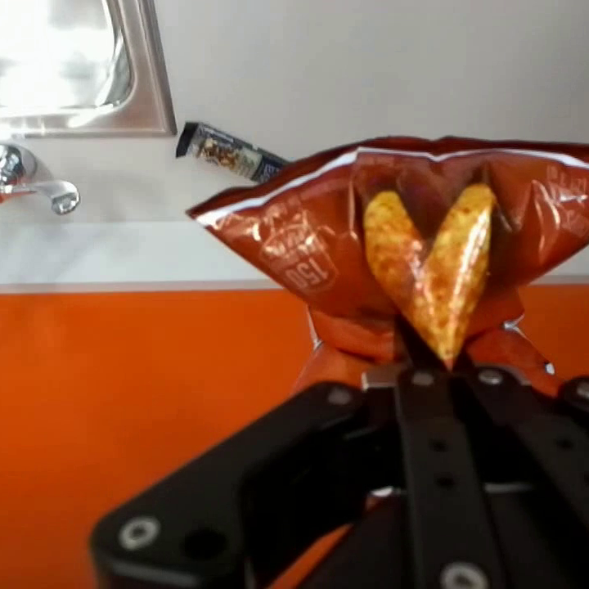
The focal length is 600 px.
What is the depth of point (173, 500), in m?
0.092
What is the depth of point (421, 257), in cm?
14.0
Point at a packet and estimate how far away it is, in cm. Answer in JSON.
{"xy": [405, 226], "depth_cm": 14.1}
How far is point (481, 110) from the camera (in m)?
0.662
